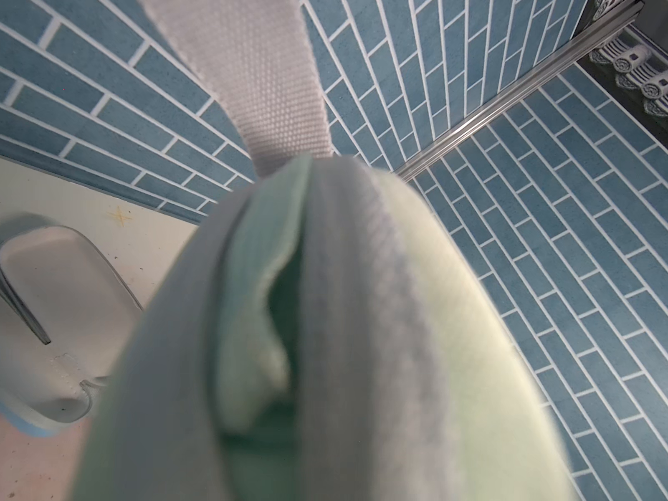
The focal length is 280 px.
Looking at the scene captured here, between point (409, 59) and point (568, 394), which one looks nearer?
point (409, 59)

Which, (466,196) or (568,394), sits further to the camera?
(466,196)

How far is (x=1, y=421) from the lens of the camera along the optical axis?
0.729ft

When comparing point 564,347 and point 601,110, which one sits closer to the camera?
point 564,347

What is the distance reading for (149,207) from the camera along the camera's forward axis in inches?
19.46

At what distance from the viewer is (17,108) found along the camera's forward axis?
1.044 ft

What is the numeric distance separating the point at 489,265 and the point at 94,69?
757 mm

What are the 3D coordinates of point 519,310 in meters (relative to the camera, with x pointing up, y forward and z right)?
(-0.127, 0.626, 0.415)

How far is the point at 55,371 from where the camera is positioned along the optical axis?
267 mm

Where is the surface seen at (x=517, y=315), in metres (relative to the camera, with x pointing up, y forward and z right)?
(-0.139, 0.625, 0.410)

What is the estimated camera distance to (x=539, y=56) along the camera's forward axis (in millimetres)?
649

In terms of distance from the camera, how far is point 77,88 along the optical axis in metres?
0.328

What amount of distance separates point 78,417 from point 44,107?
1.058 feet

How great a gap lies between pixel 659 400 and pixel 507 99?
65.1 centimetres

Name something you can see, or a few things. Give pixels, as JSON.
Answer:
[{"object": "mint umbrella", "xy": [260, 304]}]

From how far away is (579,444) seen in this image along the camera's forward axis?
543 mm

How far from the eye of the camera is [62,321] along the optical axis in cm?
29.4

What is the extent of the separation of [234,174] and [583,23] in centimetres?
77.1
